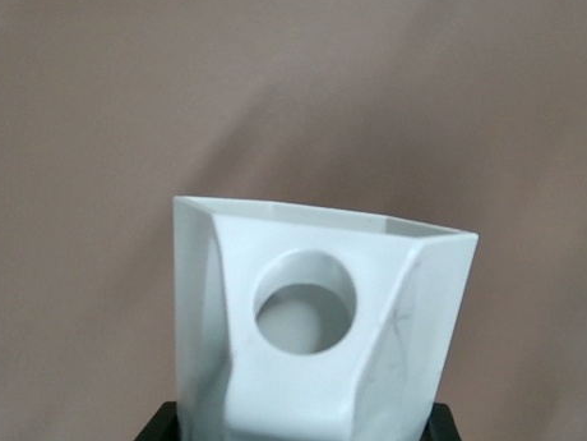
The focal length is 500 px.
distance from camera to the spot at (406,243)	12.2 cm
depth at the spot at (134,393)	47.7 cm
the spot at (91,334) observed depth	47.9 cm
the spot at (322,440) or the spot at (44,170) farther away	the spot at (44,170)
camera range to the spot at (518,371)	57.8 cm
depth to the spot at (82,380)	46.9 cm
